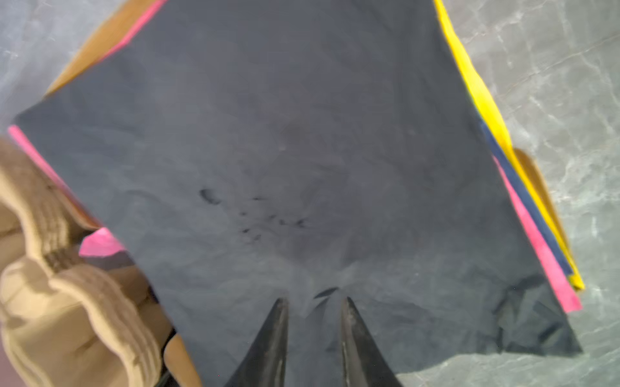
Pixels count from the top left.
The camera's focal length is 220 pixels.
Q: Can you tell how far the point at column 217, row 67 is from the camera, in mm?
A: about 114 millimetres
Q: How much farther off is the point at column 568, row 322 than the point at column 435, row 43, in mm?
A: about 25 millimetres
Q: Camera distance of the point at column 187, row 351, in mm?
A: about 136 millimetres
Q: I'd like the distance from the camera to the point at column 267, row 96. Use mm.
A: about 118 millimetres
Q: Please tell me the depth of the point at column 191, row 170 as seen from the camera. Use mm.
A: about 121 millimetres
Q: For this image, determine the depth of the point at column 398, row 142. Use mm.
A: about 122 millimetres
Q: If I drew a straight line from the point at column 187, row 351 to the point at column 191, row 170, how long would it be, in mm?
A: about 106 millimetres
